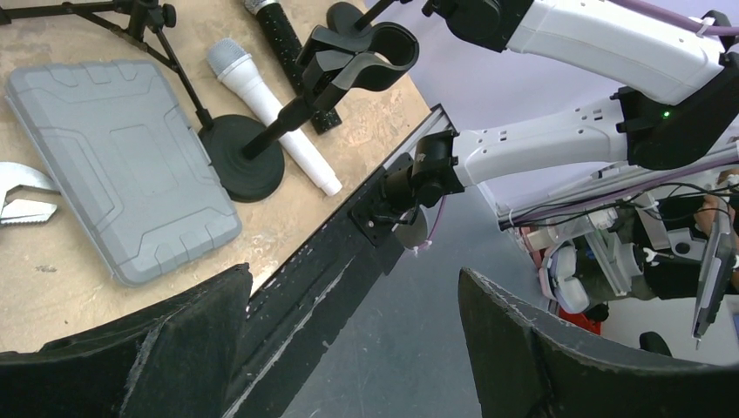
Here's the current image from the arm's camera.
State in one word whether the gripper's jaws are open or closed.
Open

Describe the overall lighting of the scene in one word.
Bright

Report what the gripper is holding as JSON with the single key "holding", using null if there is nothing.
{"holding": null}

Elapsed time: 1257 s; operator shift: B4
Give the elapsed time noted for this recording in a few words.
1257 s

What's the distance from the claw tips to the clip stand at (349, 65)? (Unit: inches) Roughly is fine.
7 inches

